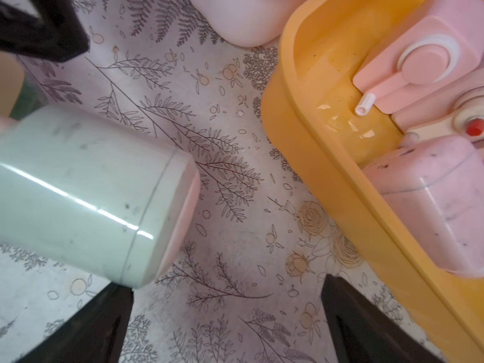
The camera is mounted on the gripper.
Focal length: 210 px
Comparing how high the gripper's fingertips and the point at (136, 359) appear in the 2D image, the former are higher.
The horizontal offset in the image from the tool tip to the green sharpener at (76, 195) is 50 mm to the left.
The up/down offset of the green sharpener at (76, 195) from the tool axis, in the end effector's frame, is 50 mm up.
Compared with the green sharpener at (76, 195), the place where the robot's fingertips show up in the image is lower.
